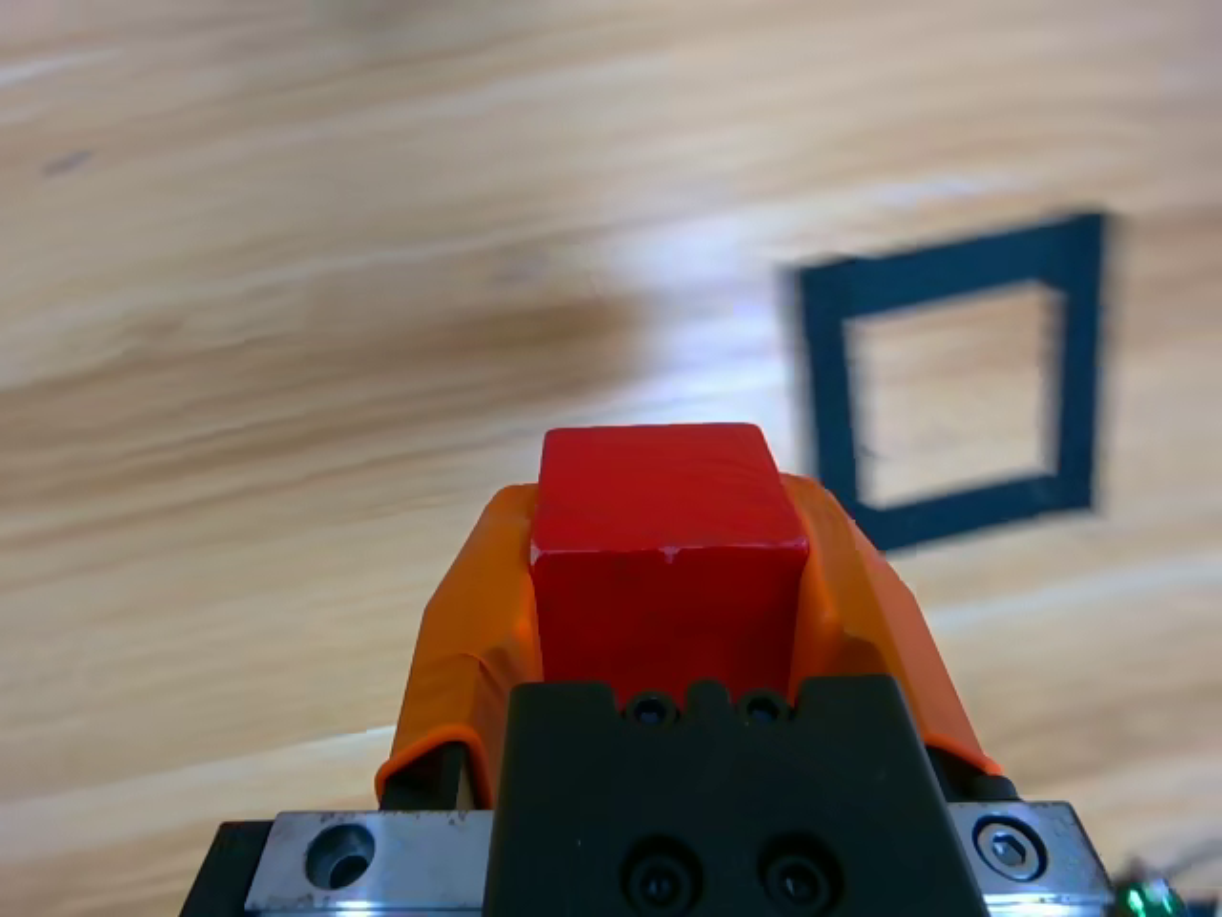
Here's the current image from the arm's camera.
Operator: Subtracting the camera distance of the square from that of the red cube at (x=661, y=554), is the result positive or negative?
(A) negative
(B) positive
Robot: (A)
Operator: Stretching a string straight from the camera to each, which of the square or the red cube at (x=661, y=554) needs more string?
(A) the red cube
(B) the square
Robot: (B)
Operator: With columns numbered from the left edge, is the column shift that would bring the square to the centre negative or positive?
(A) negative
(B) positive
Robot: (A)
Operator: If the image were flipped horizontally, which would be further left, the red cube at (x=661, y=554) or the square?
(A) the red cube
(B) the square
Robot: (B)
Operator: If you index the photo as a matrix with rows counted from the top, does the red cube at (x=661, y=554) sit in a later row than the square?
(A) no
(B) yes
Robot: (B)
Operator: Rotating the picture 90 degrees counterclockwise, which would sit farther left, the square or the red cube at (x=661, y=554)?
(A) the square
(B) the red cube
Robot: (A)
